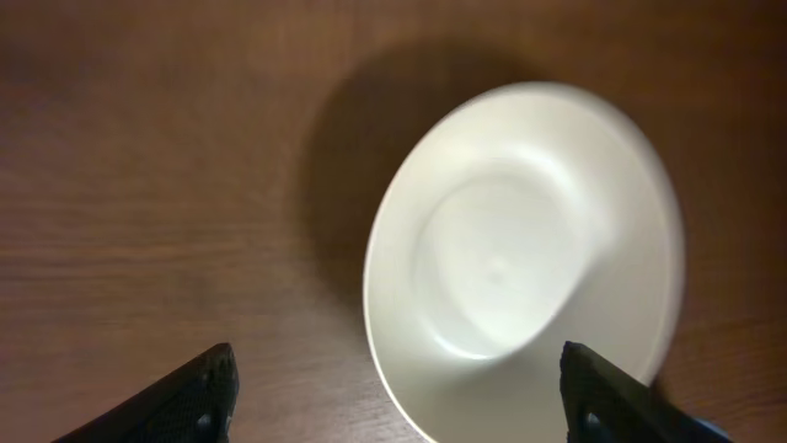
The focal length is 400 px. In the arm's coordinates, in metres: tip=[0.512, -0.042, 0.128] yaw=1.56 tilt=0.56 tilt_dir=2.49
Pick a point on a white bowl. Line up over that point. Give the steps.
White bowl: at (525, 250)
Going straight down, the gripper lands at: (306, 284)
Error right in the image ≈ 0.146 m
Error up in the image ≈ 0.018 m
Image right, in the arm's axes = (cos(yaw), sin(yaw)) = (cos(1.56), sin(1.56)) = (0.011, 1.000)
Image up, in the arm's axes = (-sin(yaw), cos(yaw)) = (-1.000, 0.011)
Move = error right × image right + error up × image up = 0.146 × (0.011, 1.000) + 0.018 × (-1.000, 0.011) = (-0.016, 0.146) m
Target = tip + move = (0.512, -0.042) + (-0.016, 0.146) = (0.496, 0.104) m
Distance to move = √((-0.016)² + 0.146²) = 0.147 m
Lined up already (within 0.02 m)? 0.147 ≥ 0.02, so no
